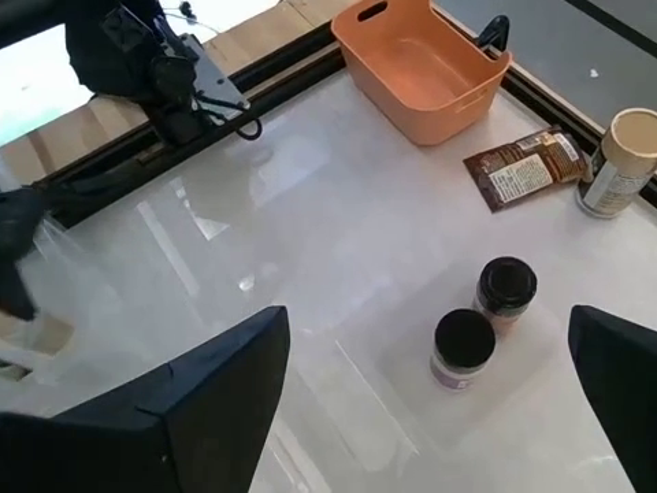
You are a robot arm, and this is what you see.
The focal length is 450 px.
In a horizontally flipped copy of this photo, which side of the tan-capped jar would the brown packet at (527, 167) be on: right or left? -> Right.
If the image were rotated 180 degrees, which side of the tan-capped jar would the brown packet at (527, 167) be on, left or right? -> Right.
